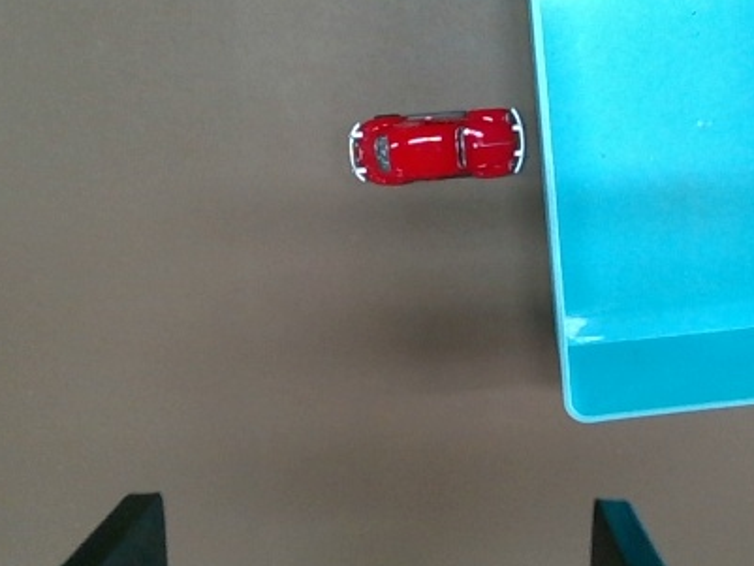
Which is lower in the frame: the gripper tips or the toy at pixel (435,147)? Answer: the gripper tips
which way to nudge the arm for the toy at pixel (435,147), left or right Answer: right
